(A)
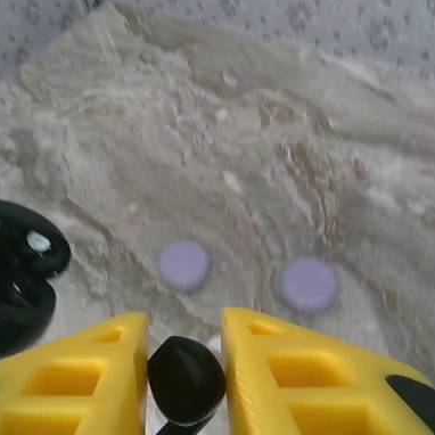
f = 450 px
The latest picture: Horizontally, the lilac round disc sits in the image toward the right.
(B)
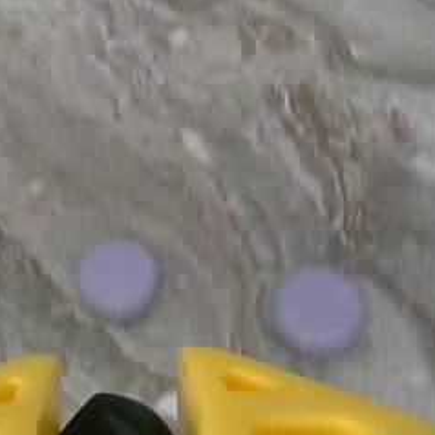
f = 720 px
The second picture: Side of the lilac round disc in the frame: right.
